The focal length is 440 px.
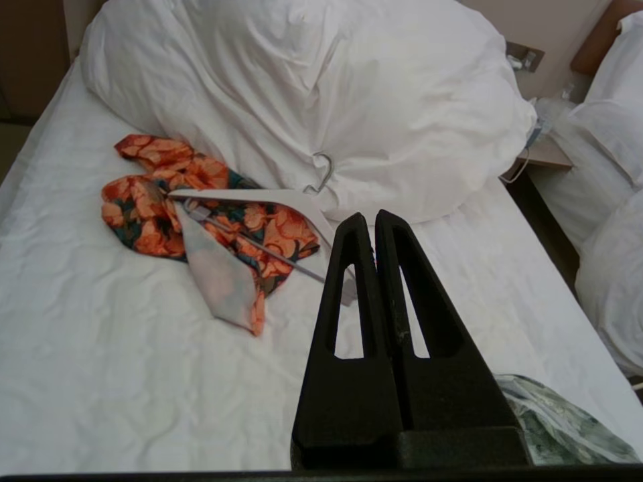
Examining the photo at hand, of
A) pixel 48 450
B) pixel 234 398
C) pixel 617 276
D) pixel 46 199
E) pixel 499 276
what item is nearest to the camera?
pixel 48 450

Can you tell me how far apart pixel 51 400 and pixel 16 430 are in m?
0.046

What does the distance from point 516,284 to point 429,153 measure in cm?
34.2

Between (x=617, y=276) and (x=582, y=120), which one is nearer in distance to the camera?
(x=617, y=276)

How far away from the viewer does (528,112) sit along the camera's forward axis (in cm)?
113.6

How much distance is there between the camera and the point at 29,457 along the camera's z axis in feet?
1.658

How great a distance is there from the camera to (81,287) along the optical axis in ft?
2.214

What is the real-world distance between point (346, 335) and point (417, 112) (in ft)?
1.495

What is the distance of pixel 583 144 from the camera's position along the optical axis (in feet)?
5.229

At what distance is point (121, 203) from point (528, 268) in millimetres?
858

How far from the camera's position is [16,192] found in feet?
2.536

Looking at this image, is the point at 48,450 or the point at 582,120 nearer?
the point at 48,450

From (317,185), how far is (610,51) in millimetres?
1525

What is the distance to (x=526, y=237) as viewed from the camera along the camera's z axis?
1.075 metres

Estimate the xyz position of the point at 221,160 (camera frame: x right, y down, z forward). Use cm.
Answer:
(-20.2, -16.3, 88.3)

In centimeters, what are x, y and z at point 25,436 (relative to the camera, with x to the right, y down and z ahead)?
(-35.5, 23.4, 51.9)

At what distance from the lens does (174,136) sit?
2.964ft

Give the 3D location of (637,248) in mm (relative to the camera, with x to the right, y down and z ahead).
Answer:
(906, 22, 1207)

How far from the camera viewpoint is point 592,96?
68.27 inches

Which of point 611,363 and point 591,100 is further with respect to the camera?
point 591,100

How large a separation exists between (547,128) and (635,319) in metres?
0.866

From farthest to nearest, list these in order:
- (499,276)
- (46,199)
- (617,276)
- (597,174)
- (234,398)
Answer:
(597,174), (617,276), (499,276), (46,199), (234,398)

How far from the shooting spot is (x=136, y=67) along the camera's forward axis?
0.902 m
